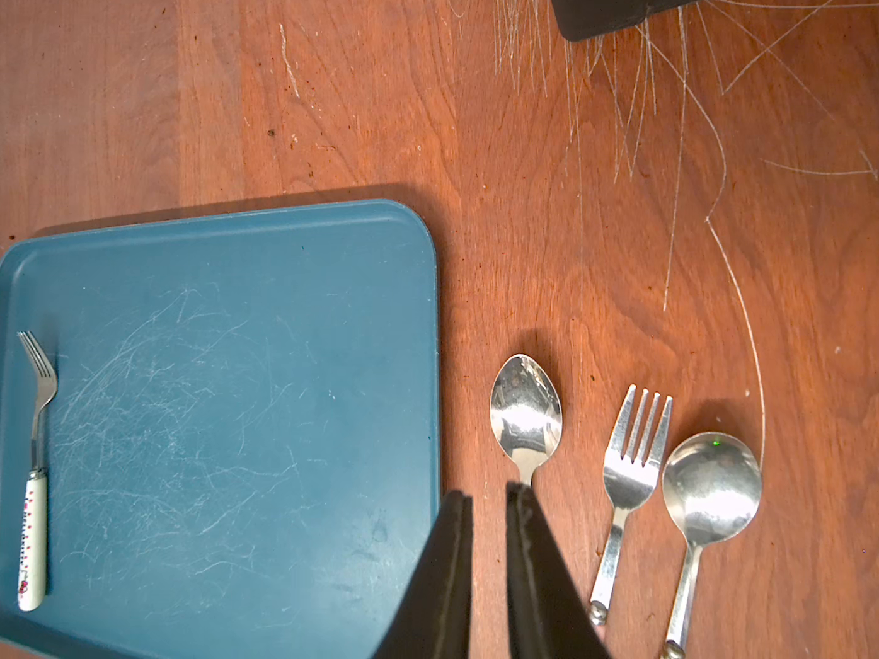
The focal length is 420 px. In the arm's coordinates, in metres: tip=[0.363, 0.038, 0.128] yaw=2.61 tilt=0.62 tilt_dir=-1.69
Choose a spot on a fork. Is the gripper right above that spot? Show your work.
Fork: pixel (31, 566)
Spot straight below the gripper: (499, 517)
Offset right in the picture ≈ -0.370 m
Offset up in the picture ≈ -0.122 m
Picture right, in the arm's axes = (cos(yaw), sin(yaw)) = (cos(2.61), sin(2.61)) = (-0.862, 0.507)
Picture up, in the arm's axes = (-sin(yaw), cos(yaw)) = (-0.507, -0.862)
Move = offset right · picture right + offset up · picture up = -0.370 · (-0.862, 0.507) + (-0.122) · (-0.507, -0.862) = (0.381, -0.082) m
Goal = tip + move = (0.363, 0.038) + (0.381, -0.082) = (0.744, -0.044) m
Length of the move = √(0.381² + (-0.082)²) = 0.390 m
Lined up (within 0.02 m)? 0.390 ≥ 0.02, so no
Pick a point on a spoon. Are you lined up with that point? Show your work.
Spoon: pixel (527, 413)
Spot straight below the gripper: (499, 517)
Offset right in the picture ≈ -0.016 m (measured in the arm's xy plane; from this camera angle, the point appears right of the landing spot)
Offset up in the picture ≈ 0.001 m
Picture right, in the arm's axes = (cos(yaw), sin(yaw)) = (cos(2.61), sin(2.61)) = (-0.862, 0.507)
Picture up, in the arm's axes = (-sin(yaw), cos(yaw)) = (-0.507, -0.862)
Move = offset right · picture right + offset up · picture up = -0.016 · (-0.862, 0.507) + 0.001 · (-0.507, -0.862) = (0.013, -0.009) m
Goal = tip + move = (0.363, 0.038) + (0.013, -0.009) = (0.376, 0.029) m
Length of the move = √(0.013² + (-0.009)²) = 0.016 m
Lined up (within 0.02 m)? 0.016 < 0.02, so yes
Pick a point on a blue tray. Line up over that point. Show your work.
Blue tray: pixel (242, 413)
Spot straight below the gripper: (499, 517)
Offset right in the picture ≈ -0.195 m
Offset up in the picture ≈ -0.014 m (measured in the arm's xy plane; from this camera angle, the point appears above the landing spot)
Picture right, in the arm's axes = (cos(yaw), sin(yaw)) = (cos(2.61), sin(2.61)) = (-0.862, 0.507)
Picture up, in the arm's axes = (-sin(yaw), cos(yaw)) = (-0.507, -0.862)
Move = offset right · picture right + offset up · picture up = -0.195 · (-0.862, 0.507) + (-0.014) · (-0.507, -0.862) = (0.175, -0.087) m
Goal = tip + move = (0.363, 0.038) + (0.175, -0.087) = (0.538, -0.049) m
Length of the move = √(0.175² + (-0.087)²) = 0.195 m
Lined up before moving (within 0.02 m)? 0.195 ≥ 0.02, so no
